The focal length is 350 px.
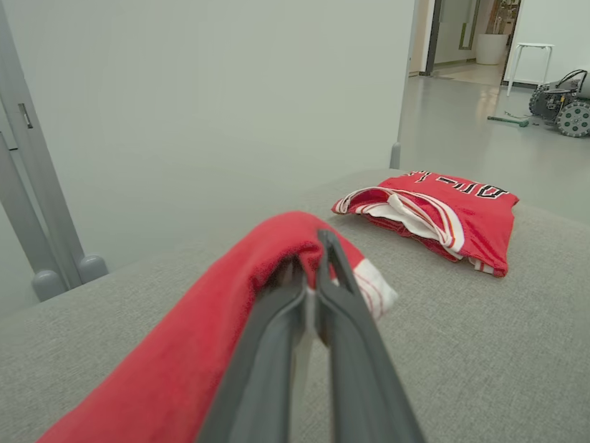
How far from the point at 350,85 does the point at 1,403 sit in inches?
35.07

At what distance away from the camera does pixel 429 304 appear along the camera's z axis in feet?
0.999

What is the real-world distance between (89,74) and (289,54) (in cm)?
39.5

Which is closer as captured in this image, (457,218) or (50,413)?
(50,413)

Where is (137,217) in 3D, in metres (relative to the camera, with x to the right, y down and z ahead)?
(-0.289, -0.007, 0.646)

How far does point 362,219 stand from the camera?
441 mm

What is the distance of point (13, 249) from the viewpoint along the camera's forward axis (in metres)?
0.536

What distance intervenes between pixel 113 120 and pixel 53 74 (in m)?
0.100

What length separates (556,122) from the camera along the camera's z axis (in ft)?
7.934

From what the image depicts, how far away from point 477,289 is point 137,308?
1.019 feet

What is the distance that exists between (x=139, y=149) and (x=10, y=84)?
0.632 feet

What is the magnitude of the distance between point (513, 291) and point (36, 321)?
43.5cm

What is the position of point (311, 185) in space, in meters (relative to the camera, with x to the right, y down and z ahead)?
(0.044, -0.097, 0.934)

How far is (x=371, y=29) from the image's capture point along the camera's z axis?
88.3 centimetres

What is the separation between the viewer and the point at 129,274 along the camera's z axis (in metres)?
0.360

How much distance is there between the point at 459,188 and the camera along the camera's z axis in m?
0.457

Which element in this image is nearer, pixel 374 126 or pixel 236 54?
pixel 236 54

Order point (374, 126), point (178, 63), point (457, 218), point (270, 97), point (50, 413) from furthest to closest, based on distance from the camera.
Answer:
1. point (374, 126)
2. point (270, 97)
3. point (178, 63)
4. point (457, 218)
5. point (50, 413)

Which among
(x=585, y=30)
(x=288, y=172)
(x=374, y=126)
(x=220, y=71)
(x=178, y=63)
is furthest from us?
(x=585, y=30)

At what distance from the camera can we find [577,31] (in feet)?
8.631

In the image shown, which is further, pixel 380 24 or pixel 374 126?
pixel 374 126

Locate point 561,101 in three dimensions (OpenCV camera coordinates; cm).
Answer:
(190.0, -85.6, 241.8)

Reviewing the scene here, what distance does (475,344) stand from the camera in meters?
0.269
